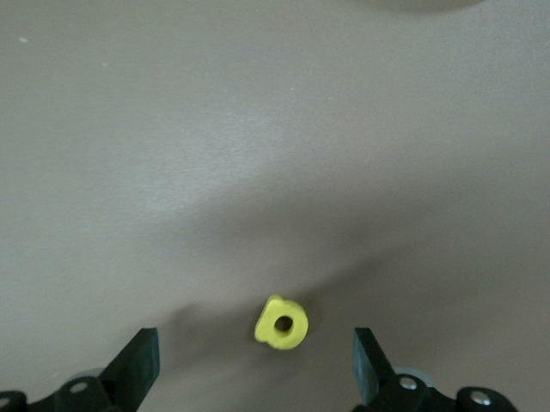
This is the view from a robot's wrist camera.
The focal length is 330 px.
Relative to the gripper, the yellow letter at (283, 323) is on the right.
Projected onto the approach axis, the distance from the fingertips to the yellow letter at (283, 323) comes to 0.6 in.
